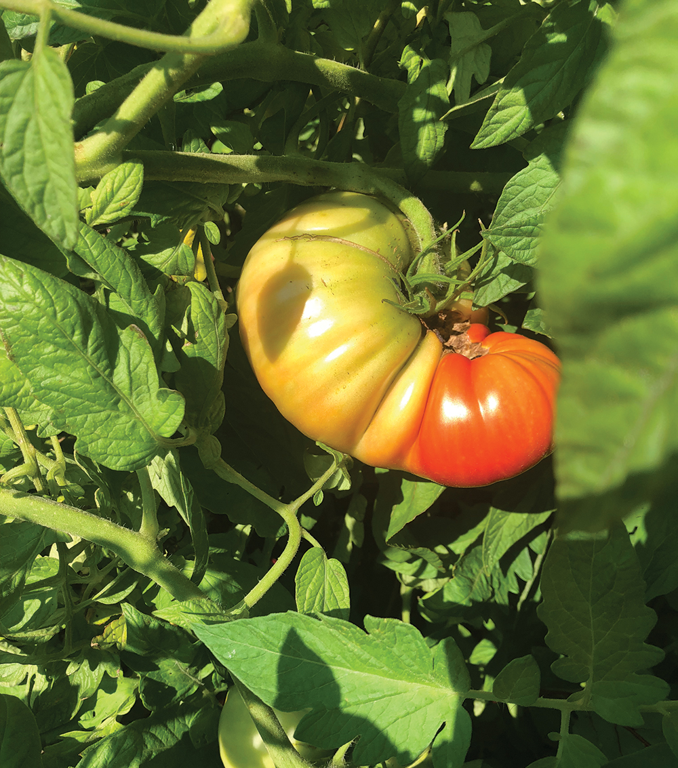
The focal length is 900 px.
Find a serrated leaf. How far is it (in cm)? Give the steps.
Pixel: (601, 623)
Edges: (579, 539), (628, 725)
Span in pixels = √((628 - 579)² + (725 - 539)²) = 192 px
True span ≈ 6.4 cm
Distance = focal length · true span / span in pixels = 900 · 6.4 / 192 = 30.0 cm
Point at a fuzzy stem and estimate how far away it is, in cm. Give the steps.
Pixel: (289, 174)
Edges: (123, 154), (423, 204)
Span in pixels = √((423 - 123)² + (204 - 154)²) = 304 px
True span ≈ 10.9 cm
Distance = focal length · true span / span in pixels = 900 · 10.9 / 304 = 32.3 cm
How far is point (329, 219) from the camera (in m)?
0.329
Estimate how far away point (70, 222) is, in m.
0.214
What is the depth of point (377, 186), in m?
0.337
